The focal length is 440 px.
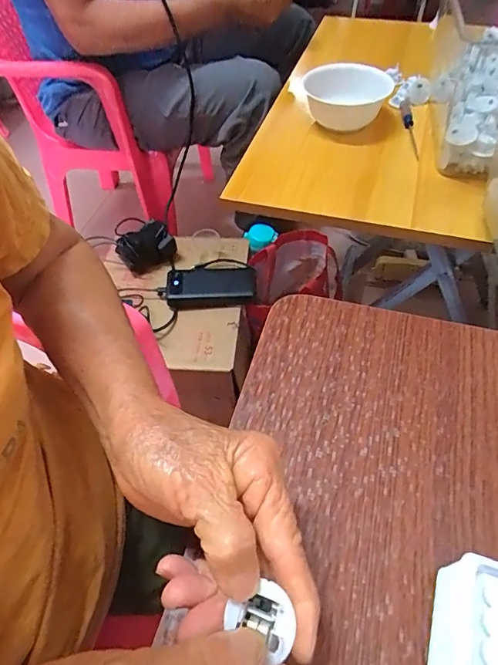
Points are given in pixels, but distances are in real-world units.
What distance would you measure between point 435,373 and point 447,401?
0.077 ft

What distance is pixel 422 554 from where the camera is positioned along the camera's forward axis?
246 mm

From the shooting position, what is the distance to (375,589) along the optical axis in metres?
0.237

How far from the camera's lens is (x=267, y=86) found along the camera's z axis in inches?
27.10

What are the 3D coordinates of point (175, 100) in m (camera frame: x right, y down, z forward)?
(-0.133, -0.419, 0.794)

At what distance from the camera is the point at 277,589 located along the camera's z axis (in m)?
0.195

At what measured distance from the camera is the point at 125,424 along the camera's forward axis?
222mm

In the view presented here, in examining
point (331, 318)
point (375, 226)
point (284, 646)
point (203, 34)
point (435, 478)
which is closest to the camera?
point (284, 646)

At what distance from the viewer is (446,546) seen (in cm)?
24.8

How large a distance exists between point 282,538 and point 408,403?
15.3cm

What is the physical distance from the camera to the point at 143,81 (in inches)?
31.36

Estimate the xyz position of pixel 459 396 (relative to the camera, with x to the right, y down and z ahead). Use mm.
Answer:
(147, 44, 307)

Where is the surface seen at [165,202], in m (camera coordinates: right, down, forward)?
(-0.191, -0.297, 1.005)

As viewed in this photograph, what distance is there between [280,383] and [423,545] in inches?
5.22

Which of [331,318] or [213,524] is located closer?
[213,524]

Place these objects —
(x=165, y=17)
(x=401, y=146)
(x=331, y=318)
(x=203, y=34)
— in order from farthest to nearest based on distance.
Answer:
(x=203, y=34) → (x=165, y=17) → (x=401, y=146) → (x=331, y=318)

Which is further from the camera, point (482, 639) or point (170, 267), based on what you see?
point (170, 267)

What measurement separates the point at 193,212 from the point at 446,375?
1310 millimetres

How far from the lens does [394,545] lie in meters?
0.250

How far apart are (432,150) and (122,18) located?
0.566 metres

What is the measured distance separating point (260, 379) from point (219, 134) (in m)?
0.617

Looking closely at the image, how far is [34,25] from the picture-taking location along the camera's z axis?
30.76 inches

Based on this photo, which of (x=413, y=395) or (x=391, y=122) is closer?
(x=413, y=395)
